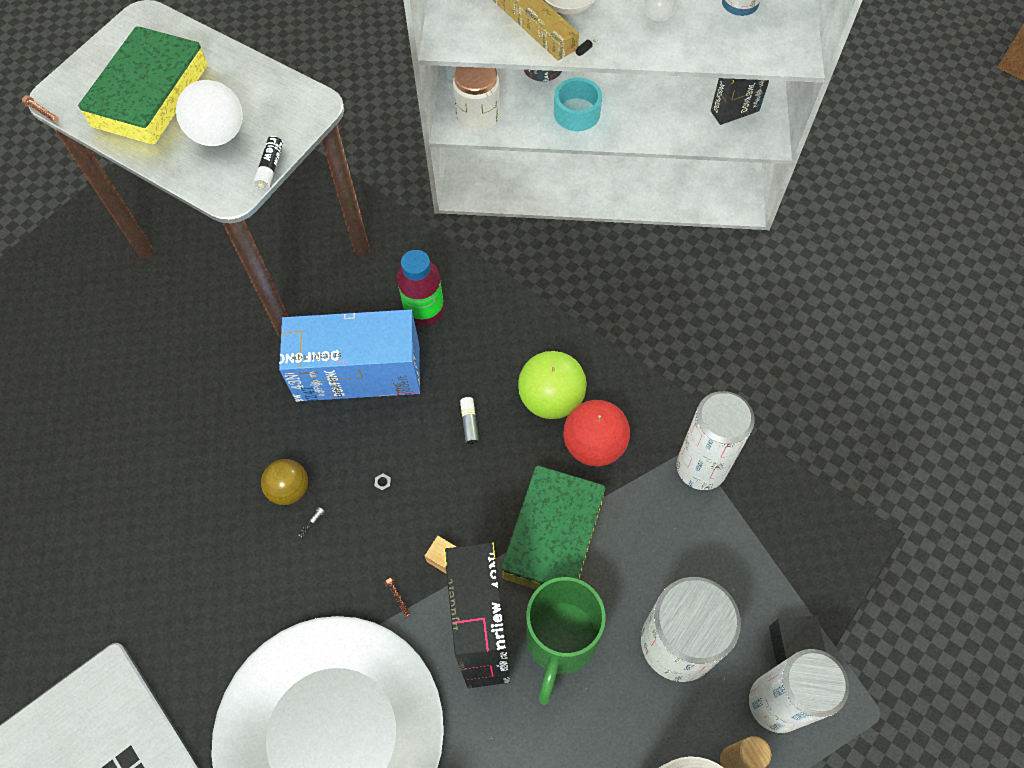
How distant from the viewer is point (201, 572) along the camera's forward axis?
92.1 centimetres

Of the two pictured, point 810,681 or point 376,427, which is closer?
point 810,681

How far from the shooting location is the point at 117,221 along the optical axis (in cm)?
102.3

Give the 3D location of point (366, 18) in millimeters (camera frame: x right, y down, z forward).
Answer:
(-353, -887, 2231)

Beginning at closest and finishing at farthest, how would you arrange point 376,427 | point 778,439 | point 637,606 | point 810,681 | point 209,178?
point 810,681 < point 209,178 < point 637,606 < point 376,427 < point 778,439

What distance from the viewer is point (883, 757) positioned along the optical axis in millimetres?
1485

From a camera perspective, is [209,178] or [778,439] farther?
[778,439]

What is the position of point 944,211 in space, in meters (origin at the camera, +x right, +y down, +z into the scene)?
(0.921, -0.367, 1.957)

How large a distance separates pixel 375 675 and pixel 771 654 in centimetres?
37.8

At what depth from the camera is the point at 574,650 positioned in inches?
34.61

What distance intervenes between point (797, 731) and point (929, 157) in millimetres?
1573

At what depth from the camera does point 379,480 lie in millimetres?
959

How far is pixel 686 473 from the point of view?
93.3 centimetres

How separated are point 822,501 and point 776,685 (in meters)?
0.246

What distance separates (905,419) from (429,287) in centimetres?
114.4

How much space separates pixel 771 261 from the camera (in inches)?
75.09

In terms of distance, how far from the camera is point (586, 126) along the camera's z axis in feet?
5.820

